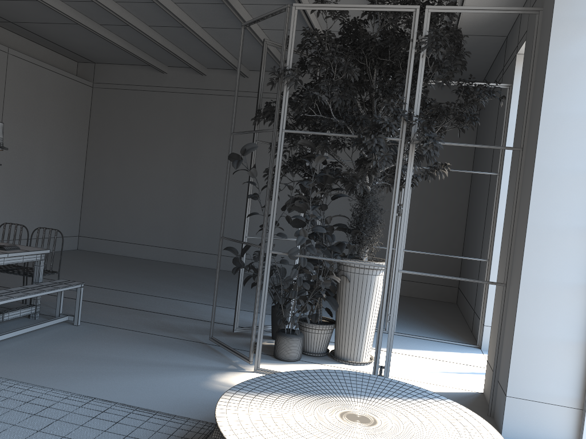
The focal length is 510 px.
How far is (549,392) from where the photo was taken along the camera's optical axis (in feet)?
12.5

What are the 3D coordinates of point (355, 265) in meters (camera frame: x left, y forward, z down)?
(-0.63, 5.18, 0.47)

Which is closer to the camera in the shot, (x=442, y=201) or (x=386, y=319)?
(x=386, y=319)

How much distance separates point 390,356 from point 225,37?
644cm

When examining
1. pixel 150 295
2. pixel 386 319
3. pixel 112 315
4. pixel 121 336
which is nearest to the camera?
pixel 121 336

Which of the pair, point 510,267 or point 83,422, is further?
point 510,267

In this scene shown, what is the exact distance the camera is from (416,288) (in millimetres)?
10076

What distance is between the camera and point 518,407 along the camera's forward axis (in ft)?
12.6

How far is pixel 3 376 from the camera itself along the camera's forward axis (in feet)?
13.1

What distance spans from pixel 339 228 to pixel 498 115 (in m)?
3.43

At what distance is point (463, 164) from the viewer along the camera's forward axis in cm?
985

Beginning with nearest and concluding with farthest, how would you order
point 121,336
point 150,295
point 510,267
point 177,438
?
1. point 177,438
2. point 510,267
3. point 121,336
4. point 150,295

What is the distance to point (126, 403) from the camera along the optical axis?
3.74 m

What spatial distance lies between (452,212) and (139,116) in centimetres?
709

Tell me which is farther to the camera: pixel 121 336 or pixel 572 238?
pixel 121 336

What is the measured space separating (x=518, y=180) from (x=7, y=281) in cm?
704

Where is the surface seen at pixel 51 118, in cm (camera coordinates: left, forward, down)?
(499, 1050, -210)

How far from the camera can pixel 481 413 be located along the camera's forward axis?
4298 mm

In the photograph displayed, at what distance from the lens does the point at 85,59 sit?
11.4 metres

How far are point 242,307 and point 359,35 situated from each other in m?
4.08

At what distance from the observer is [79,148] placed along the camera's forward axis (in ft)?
37.7

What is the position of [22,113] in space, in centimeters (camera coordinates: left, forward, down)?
(518, 971, -203)

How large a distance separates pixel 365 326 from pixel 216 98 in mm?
7265
